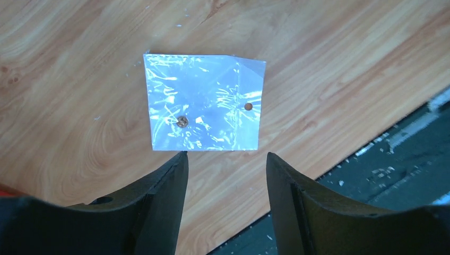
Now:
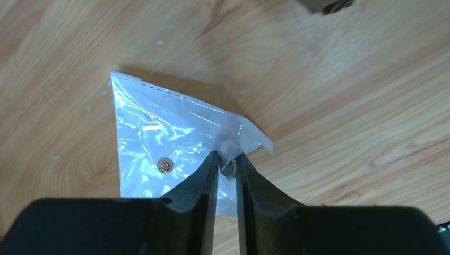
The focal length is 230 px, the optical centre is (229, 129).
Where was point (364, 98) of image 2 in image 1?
[306, 54]
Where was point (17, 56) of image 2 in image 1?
[79, 40]
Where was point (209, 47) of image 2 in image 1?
[210, 27]
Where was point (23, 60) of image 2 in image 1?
[82, 43]
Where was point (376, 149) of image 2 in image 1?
[320, 88]
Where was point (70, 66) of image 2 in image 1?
[117, 45]
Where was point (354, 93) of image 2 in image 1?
[300, 51]
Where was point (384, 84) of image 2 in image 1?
[316, 44]
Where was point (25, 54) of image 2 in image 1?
[85, 38]
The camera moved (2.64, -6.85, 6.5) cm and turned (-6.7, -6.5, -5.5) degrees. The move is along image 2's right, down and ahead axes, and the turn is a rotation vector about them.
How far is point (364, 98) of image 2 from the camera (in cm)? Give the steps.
Match in image 1: (306, 54)
Lens distortion: small
Without the rotation = (306, 54) rotated by (6.7, 6.5, 5.5) degrees = (350, 28)
Parallax in y = 28 − 98 = -70 px
Pixels from centre = 28 − 129 = -101 px
Depth = (focal length × move down − pixels from centre × move ahead) ÷ parallax = (230 × (-6.85) − (-101) × 6.5) ÷ (-70) = (-1575.5 − (-656.5)) ÷ (-70) = -919 ÷ (-70) = 13.1 cm
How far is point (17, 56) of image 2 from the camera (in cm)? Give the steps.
Match in image 1: (79, 40)
Lens distortion: small
Without the rotation = (79, 40) rotated by (6.7, 6.5, 5.5) degrees = (117, 1)
Parallax in x = 117 − 17 = 100 px
Pixels from centre = 117 − 229 = -112 px
Depth = (focal length × move right − pixels from centre × move ahead) ÷ parallax = (230 × 2.64 − (-112) × 6.5) ÷ 100 = (607.2 − (-728)) ÷ 100 = 1335.2 ÷ 100 = 13.4 cm
